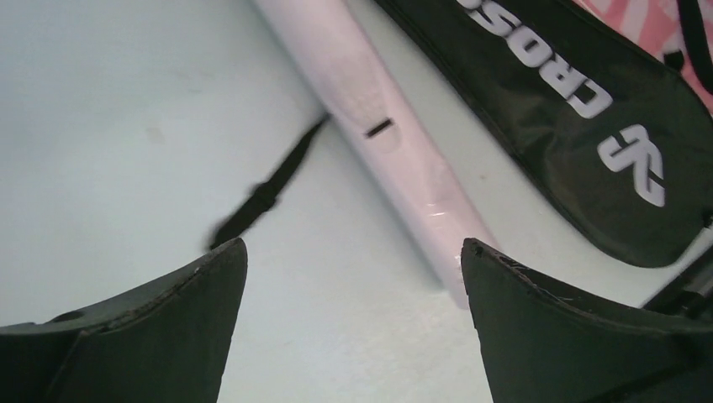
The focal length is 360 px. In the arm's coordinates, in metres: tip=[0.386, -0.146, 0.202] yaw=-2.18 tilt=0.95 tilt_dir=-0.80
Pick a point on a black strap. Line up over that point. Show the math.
Black strap: pixel (261, 201)
Going straight down, the gripper lands at: (303, 231)
Offset right in the image ≈ -0.038 m
Offset up in the image ≈ 0.027 m
Image right, in the arm's axes = (cos(yaw), sin(yaw)) = (cos(-2.18), sin(-2.18)) = (-0.572, -0.820)
Image up, in the arm's axes = (-sin(yaw), cos(yaw)) = (0.820, -0.572)
Move = offset right × image right + offset up × image up = -0.038 × (-0.572, -0.820) + 0.027 × (0.820, -0.572) = (0.044, 0.016) m
Goal = tip + move = (0.386, -0.146) + (0.044, 0.016) = (0.430, -0.130) m
Length of the move = √(0.044² + 0.016²) = 0.047 m
Lined up already (within 0.02 m)? 0.047 ≥ 0.02, so no
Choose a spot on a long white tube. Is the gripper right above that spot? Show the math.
Long white tube: pixel (315, 25)
Going straight down, the gripper lands at: (303, 231)
Offset right in the image ≈ 0.003 m
Offset up in the image ≈ 0.164 m
Image right, in the arm's axes = (cos(yaw), sin(yaw)) = (cos(-2.18), sin(-2.18)) = (-0.572, -0.820)
Image up, in the arm's axes = (-sin(yaw), cos(yaw)) = (0.820, -0.572)
Move = offset right × image right + offset up × image up = 0.003 × (-0.572, -0.820) + 0.164 × (0.820, -0.572) = (0.133, -0.096) m
Goal = tip + move = (0.386, -0.146) + (0.133, -0.096) = (0.519, -0.242) m
Length of the move = √(0.133² + (-0.096)²) = 0.164 m
Lined up (within 0.02 m)? 0.164 ≥ 0.02, so no
